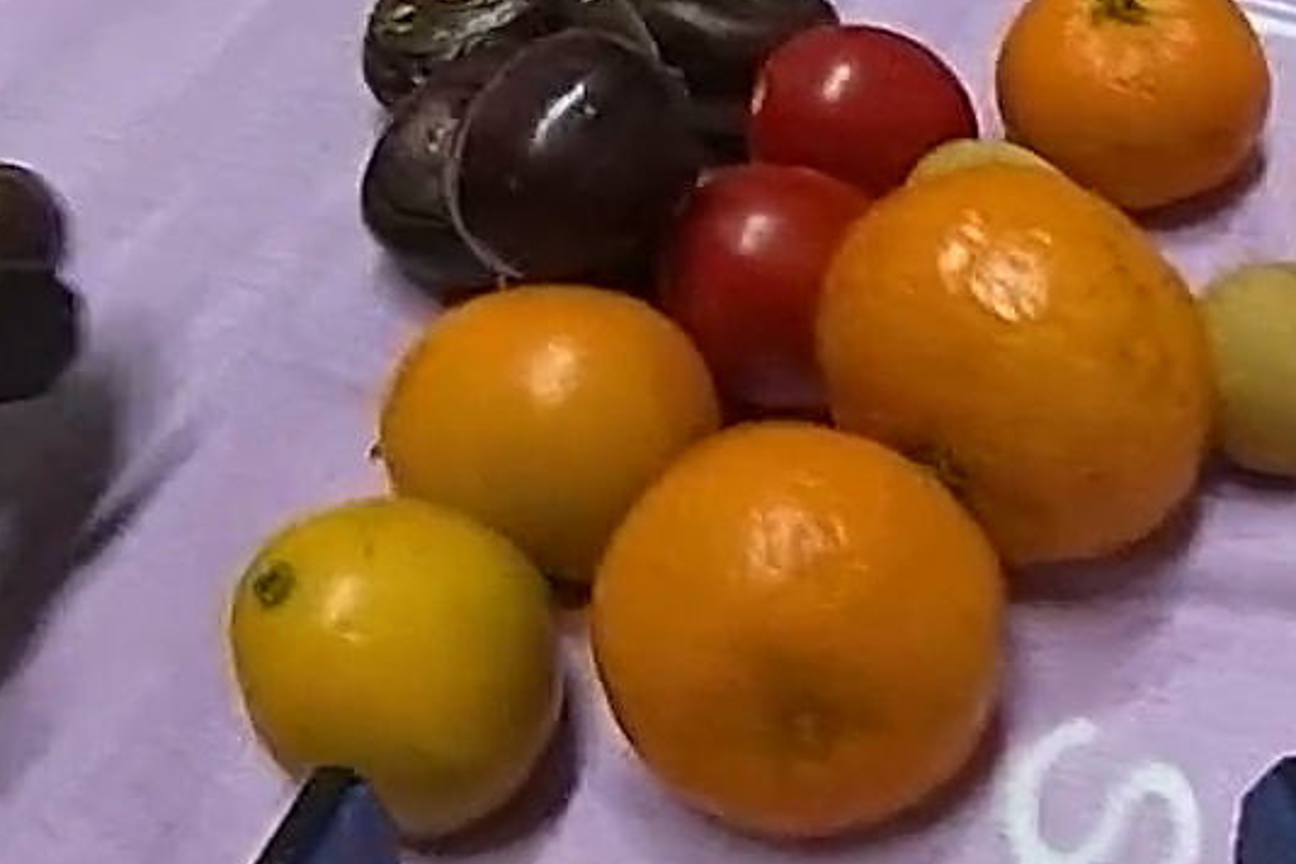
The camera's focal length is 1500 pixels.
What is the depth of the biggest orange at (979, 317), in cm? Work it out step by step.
Real size ≈ 4.5 cm
Opposite edges: (859, 219), (1191, 491)
Size in the image = √((1191 − 859)² + (491 − 219)²) = 429 px
Distance from the camera = focal length × real size ÷ size in the image = 1500 × 4.5 ÷ 429 = 15.7 cm
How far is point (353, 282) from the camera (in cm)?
23.0
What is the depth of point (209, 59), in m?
0.29
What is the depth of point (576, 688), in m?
0.17
